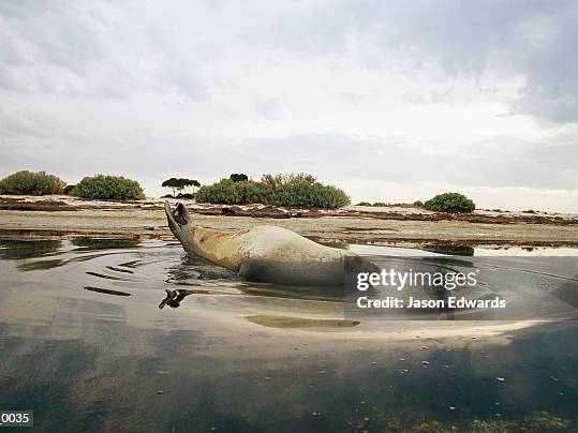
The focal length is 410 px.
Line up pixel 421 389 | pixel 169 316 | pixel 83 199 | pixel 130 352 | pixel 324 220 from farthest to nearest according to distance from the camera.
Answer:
pixel 83 199 → pixel 324 220 → pixel 169 316 → pixel 130 352 → pixel 421 389

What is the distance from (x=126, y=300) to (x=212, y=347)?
1.68 meters

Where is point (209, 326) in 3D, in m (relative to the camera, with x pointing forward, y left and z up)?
(3.26, 0.62, -0.87)

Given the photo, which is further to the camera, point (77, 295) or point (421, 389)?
point (77, 295)

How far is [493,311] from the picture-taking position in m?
4.01

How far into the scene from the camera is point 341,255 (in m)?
5.38

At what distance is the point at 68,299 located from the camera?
400 centimetres

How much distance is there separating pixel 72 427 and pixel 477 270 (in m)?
6.33

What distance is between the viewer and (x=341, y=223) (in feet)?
60.0

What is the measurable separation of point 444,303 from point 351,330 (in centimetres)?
160

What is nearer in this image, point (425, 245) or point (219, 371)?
point (219, 371)

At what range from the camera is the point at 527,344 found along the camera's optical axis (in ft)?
9.73

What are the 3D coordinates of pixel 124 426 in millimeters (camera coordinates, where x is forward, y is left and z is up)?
(1764, 700, -895)

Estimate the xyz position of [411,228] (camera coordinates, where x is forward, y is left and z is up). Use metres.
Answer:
(17.42, -5.12, -0.52)

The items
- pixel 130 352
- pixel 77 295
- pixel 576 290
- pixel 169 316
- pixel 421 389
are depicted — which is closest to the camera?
pixel 421 389

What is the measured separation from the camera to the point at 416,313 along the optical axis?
395 centimetres

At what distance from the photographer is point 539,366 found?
2545mm

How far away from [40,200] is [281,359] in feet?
75.7

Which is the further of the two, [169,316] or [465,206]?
[465,206]

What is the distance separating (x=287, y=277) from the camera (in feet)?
17.5

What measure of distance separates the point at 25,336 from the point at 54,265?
3516 mm

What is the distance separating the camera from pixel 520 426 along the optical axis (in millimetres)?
1850

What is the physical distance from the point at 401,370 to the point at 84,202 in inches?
901
